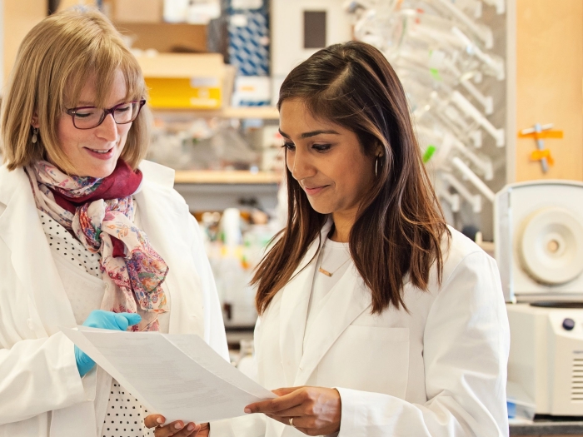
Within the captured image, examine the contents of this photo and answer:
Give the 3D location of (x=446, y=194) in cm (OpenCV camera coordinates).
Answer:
(71, -11, 296)

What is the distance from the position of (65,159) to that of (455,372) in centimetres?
94

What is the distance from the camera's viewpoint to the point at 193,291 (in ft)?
5.29

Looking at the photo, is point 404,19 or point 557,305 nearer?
point 557,305

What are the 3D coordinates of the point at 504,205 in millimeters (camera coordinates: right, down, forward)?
(691, -43, 2109)

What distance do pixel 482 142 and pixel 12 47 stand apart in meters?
2.35

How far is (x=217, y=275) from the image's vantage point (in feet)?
13.8

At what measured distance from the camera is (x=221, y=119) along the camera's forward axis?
4.60 m

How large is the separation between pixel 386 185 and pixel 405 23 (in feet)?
4.72

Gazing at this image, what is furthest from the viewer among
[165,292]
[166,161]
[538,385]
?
[166,161]

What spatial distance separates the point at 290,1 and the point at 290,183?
3.51 m

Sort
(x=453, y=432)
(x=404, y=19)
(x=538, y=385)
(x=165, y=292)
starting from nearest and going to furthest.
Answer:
(x=453, y=432) < (x=165, y=292) < (x=538, y=385) < (x=404, y=19)

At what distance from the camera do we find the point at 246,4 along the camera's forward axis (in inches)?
189

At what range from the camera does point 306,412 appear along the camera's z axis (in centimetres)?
114

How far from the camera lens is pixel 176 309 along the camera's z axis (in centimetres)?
159

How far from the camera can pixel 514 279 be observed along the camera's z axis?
213 centimetres

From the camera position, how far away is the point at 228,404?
1.17m

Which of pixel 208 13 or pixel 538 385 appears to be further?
pixel 208 13

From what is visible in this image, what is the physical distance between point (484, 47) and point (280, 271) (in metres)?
1.48

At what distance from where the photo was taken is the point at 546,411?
76.3 inches

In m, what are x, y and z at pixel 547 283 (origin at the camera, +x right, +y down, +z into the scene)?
(0.84, 0.21, 2.13)

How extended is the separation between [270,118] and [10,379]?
3516 mm
